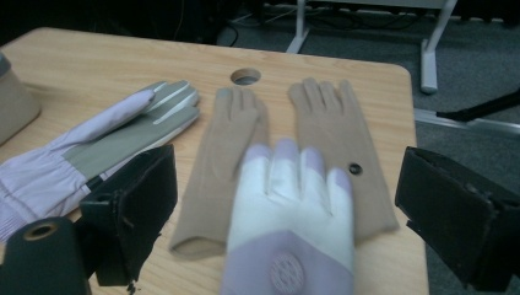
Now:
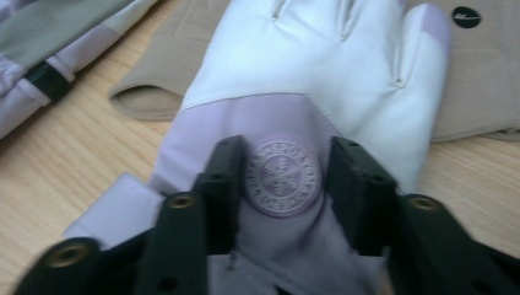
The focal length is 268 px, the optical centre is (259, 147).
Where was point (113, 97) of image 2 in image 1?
[172, 249]
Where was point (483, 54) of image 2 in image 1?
[367, 189]
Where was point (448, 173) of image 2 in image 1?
[368, 256]
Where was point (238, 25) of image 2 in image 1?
[248, 199]
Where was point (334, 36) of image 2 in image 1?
[296, 199]
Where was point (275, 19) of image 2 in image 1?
[266, 195]
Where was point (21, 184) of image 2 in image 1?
out of view
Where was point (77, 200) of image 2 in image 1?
out of view
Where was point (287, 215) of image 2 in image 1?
out of view
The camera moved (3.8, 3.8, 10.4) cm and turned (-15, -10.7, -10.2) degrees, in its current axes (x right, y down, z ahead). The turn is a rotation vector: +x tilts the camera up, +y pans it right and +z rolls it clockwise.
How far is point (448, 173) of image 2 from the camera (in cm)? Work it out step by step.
In image 1: (368, 256)
Lens distortion: small
Without the rotation = (368, 256) rotated by (15, 10.7, 10.2) degrees = (404, 208)
Disparity in x = 404 - 448 = -44 px
Pixels from centre = 404 - 259 = 145 px
Depth = (focal length · move right - pixels from centre · move ahead) / disparity = (268 · 3.8 - 145 · 10.4) / (-44) = (1018.4 - 1508) / (-44) = -489.6 / (-44) = 11.1 cm
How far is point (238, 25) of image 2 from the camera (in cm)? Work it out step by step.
In image 1: (248, 199)
Lens distortion: small
Without the rotation = (248, 199) rotated by (15, 10.7, 10.2) degrees = (295, 130)
Disparity in y = 130 - 25 = 105 px
Pixels from centre = 130 - 147 = -17 px
Depth = (focal length · move down - pixels from centre · move ahead) / disparity = (268 · 3.8 - (-17) · 10.4) / 105 = (1018.4 - (-176.8)) / 105 = 1195.2 / 105 = 11.4 cm
